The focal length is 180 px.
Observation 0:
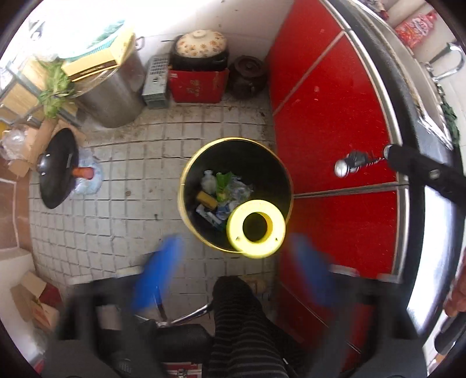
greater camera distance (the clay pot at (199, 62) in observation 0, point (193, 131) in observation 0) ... point (193, 131) in observation 0
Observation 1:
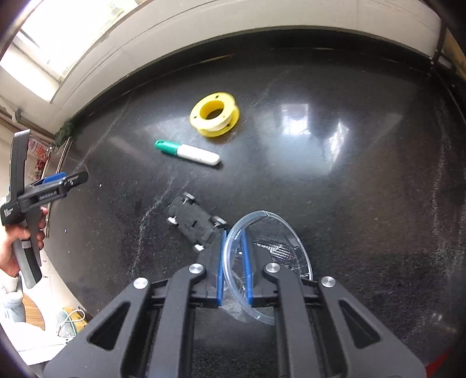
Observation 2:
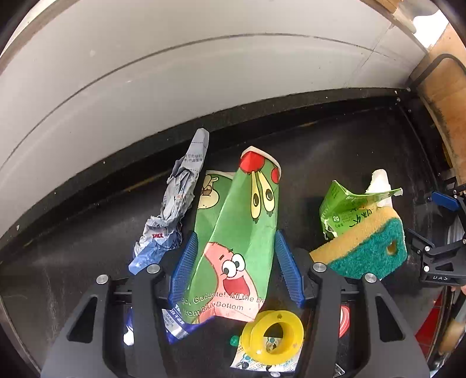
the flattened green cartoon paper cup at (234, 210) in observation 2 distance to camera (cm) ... 11.9
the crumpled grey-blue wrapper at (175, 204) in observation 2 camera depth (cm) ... 13.9
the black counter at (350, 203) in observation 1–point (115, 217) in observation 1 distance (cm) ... 29.9
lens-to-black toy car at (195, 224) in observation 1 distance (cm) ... 17.6
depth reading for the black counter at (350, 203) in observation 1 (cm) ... 14.1
